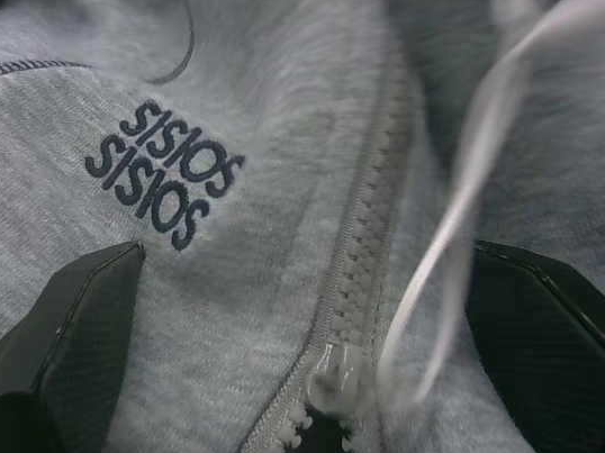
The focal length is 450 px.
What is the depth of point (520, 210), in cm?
9.1
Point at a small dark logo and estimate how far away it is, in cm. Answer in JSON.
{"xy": [159, 143], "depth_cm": 10.6}
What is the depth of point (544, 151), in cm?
8.7
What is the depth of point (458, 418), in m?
0.069
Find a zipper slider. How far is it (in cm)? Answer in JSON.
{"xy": [336, 390], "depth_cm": 7.6}
